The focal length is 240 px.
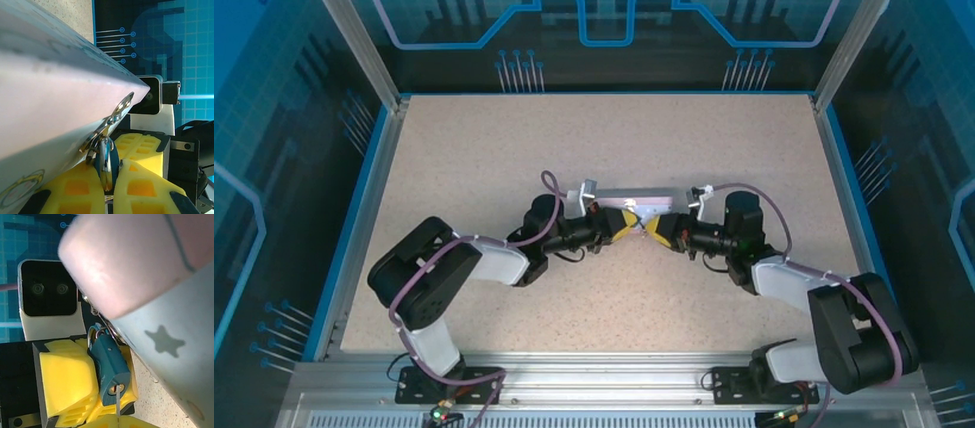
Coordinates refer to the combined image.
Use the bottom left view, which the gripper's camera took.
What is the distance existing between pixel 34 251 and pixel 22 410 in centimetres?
66.5

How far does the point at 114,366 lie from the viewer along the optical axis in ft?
0.370

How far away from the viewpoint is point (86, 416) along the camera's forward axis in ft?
0.435

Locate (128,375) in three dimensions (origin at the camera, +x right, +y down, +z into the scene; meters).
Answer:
(0.010, 0.027, 0.115)

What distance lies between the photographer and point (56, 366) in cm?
12.0

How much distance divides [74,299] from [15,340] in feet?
2.018

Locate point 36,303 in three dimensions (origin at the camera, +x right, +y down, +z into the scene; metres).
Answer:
(-0.054, -0.013, 0.187)

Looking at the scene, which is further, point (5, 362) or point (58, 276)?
point (58, 276)

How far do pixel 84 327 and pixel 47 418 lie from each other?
3.62 inches

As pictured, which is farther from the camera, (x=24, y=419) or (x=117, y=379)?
(x=24, y=419)

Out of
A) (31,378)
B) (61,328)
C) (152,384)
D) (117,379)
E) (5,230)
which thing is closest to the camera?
(117,379)

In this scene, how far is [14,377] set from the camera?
170mm

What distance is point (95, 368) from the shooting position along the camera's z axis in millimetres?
117

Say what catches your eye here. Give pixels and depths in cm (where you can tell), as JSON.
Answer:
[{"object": "thin metal key", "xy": [117, 404]}, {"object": "small teal silver-shackled padlock", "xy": [110, 363], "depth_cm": 11.3}]

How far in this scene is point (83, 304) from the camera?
198 millimetres

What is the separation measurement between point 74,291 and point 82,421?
0.102 metres

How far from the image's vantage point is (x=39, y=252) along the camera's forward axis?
756mm

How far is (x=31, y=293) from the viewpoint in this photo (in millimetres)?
184
